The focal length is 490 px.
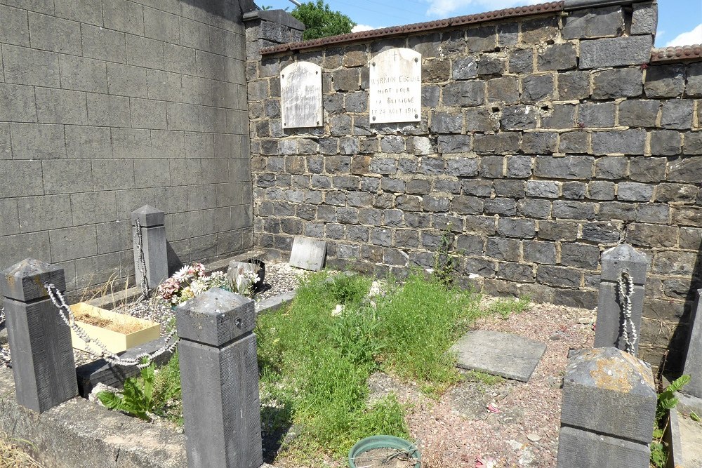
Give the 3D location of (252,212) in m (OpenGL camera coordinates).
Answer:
(-1.54, 0.33, -7.64)

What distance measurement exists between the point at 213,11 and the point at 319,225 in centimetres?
326

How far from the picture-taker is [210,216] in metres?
6.96

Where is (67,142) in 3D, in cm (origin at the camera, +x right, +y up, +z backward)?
(-299, 97, -515)

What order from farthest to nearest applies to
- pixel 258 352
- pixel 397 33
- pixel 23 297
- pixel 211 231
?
pixel 211 231, pixel 397 33, pixel 258 352, pixel 23 297

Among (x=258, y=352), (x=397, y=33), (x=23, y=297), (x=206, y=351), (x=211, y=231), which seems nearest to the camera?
(x=206, y=351)

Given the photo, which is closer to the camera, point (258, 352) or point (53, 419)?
point (53, 419)

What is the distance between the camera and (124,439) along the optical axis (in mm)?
2641

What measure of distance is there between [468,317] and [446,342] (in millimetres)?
780

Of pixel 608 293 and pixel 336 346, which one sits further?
pixel 336 346

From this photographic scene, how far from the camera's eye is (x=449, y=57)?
552cm

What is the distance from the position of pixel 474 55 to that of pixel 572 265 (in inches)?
97.7

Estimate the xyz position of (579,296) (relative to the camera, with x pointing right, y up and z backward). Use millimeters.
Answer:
(2380, -651, -5098)

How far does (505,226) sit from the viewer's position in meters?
5.42

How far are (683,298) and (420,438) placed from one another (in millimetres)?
3100

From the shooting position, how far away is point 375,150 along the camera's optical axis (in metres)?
6.24

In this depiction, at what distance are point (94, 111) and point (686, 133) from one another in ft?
19.4

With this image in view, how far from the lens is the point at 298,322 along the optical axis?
4.57 m

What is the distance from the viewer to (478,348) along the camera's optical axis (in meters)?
4.26

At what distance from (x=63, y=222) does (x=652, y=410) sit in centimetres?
545

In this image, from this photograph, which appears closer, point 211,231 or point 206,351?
point 206,351

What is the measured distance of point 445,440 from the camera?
3.05 metres

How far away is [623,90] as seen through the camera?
4598 mm
